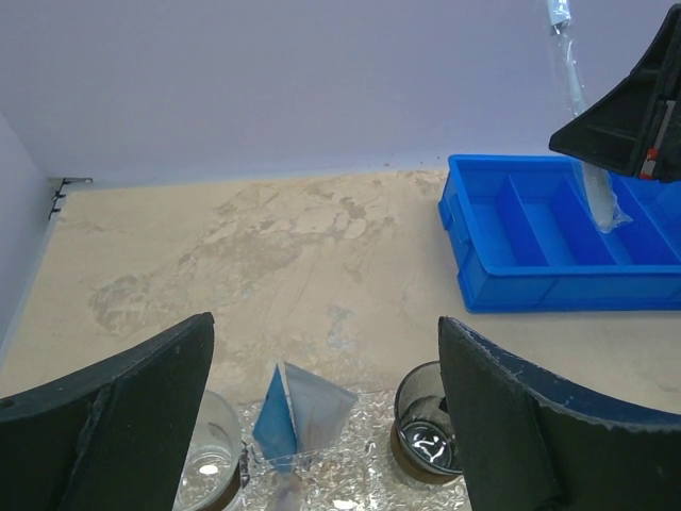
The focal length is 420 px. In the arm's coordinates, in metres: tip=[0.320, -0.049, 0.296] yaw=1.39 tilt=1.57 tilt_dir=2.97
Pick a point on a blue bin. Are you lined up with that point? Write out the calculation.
Blue bin: at (530, 250)
Spot straight below the gripper: (322, 501)
Error right in the picture ≈ 0.248 m
Error up in the picture ≈ 0.268 m
Picture right, in the arm's axes = (cos(yaw), sin(yaw)) = (cos(1.39), sin(1.39)) = (0.180, 0.984)
Picture up, in the arm's axes = (-sin(yaw), cos(yaw)) = (-0.984, 0.180)
Move = error right × picture right + error up × picture up = 0.248 × (0.180, 0.984) + 0.268 × (-0.984, 0.180) = (-0.219, 0.292) m
Target = tip + move = (0.320, -0.049) + (-0.219, 0.292) = (0.101, 0.243) m
Distance to move = √((-0.219)² + 0.292²) = 0.365 m
Lined up (within 0.02 m)? 0.365 ≥ 0.02, so no
